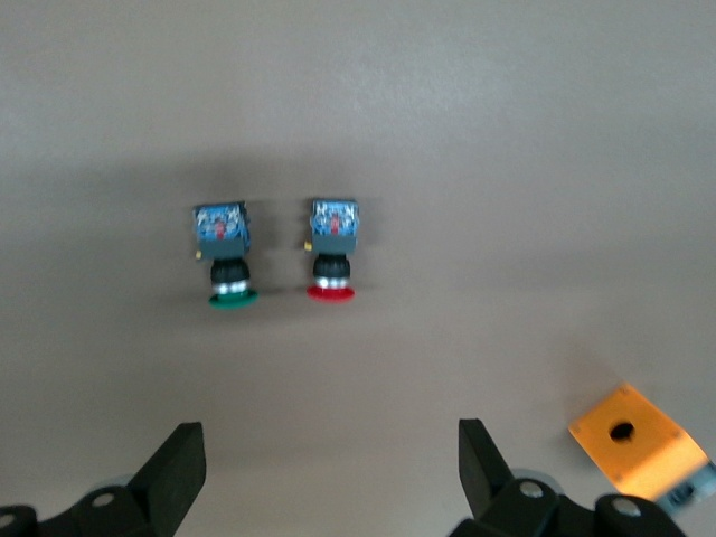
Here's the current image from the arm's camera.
<question>So how far is the spot at pixel (682, 437) from the spot at pixel (237, 138)? (in cm)</question>
<answer>around 41.9 centimeters</answer>
<question>Determine whether the spot at pixel (489, 132) is positioned farther from the camera than the spot at pixel (689, 307). (Y/N)</question>
<answer>N</answer>
<question>Camera-to-spot at pixel (682, 437) range? (in cm)</question>
<answer>around 34.3 centimeters</answer>
<question>Estimate the camera's range to the spot at pixel (484, 86). (in cm)</question>
<answer>around 32.1 centimeters</answer>
